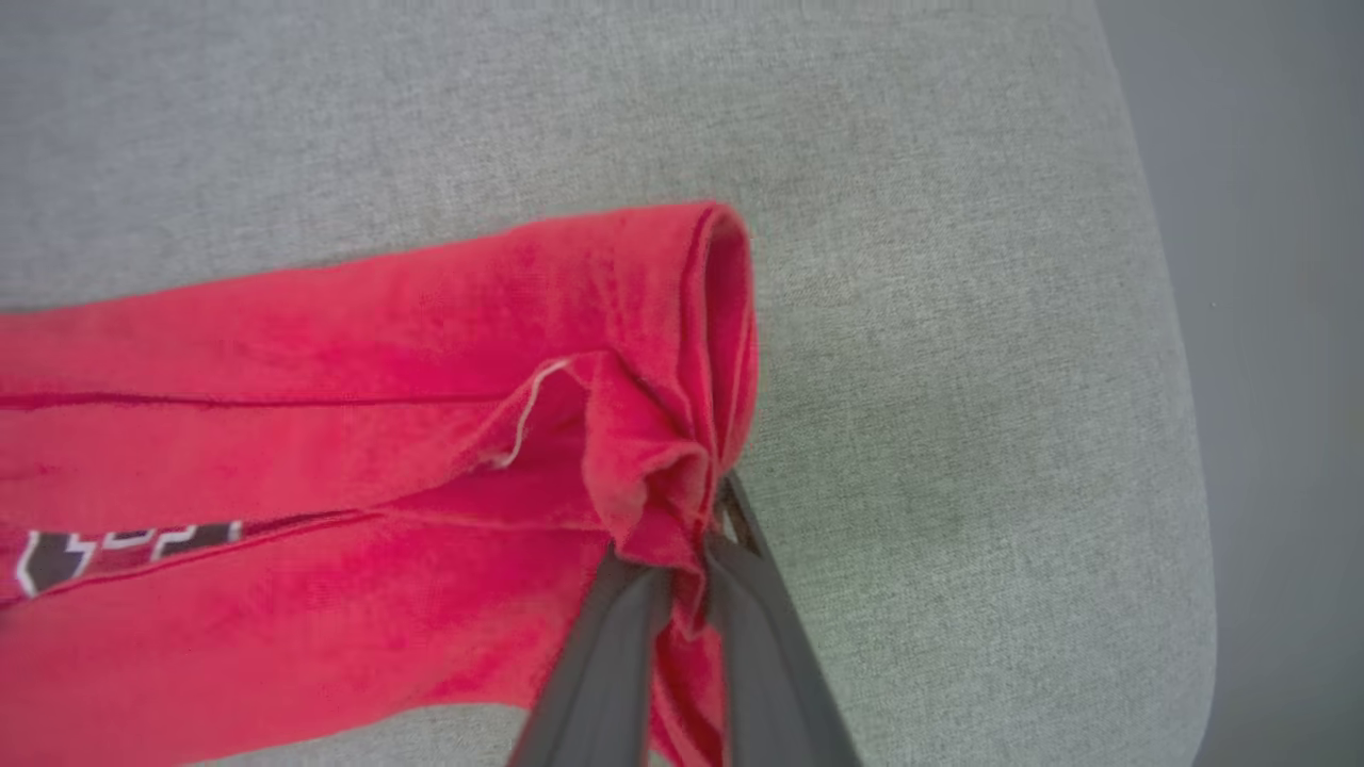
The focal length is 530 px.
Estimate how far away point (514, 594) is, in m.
0.138
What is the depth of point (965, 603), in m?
0.146
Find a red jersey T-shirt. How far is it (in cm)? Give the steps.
Position in the image: (373, 426)
Opposite edges: (378, 258), (378, 719)
Span in the image = 719 − 258 = 461 px
Real span ≈ 12.3 cm
Distance = focal length × real span / span in the image = 530 × 12.3 / 461 = 14.1 cm
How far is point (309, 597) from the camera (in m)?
0.136
